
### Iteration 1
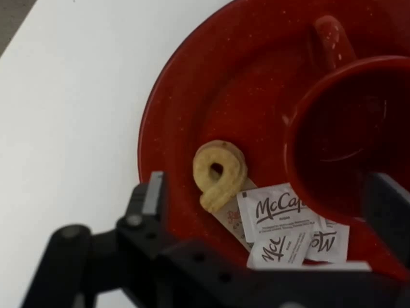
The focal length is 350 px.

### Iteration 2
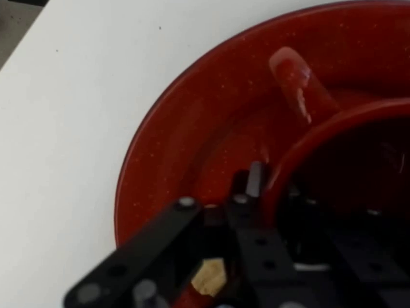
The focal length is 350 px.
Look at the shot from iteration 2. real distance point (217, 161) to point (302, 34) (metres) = 0.085
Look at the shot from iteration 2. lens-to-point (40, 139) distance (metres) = 0.236
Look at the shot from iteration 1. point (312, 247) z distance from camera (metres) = 0.275
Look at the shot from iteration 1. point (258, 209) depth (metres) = 0.277
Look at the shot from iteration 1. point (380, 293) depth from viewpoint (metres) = 0.084
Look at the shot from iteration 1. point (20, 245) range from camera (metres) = 0.330
